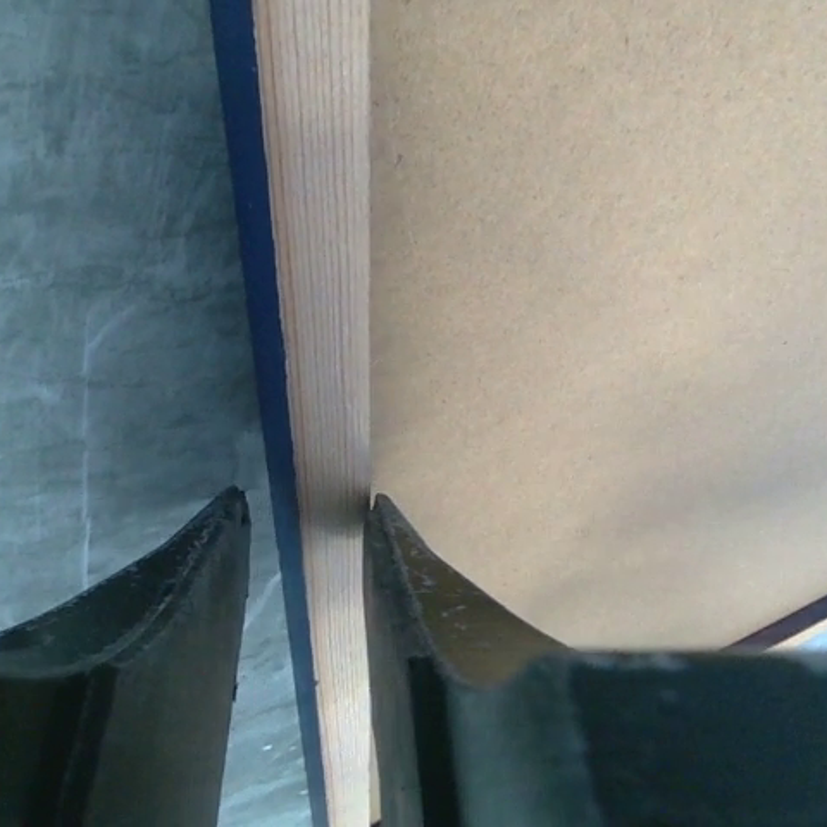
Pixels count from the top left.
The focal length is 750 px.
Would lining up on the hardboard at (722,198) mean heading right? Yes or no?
Yes
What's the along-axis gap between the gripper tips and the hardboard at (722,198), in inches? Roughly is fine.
2 in
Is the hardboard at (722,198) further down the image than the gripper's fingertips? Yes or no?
No
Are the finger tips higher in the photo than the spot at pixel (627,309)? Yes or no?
No
